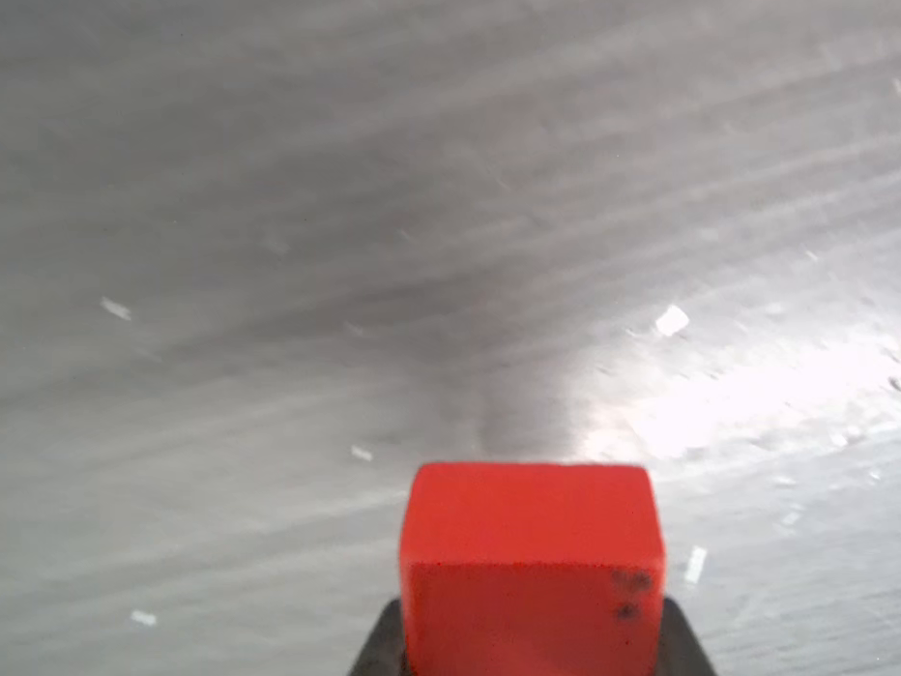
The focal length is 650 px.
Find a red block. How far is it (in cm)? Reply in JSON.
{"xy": [531, 548], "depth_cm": 7.4}
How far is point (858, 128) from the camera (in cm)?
12.4
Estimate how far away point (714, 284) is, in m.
0.132
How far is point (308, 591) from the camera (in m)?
0.152
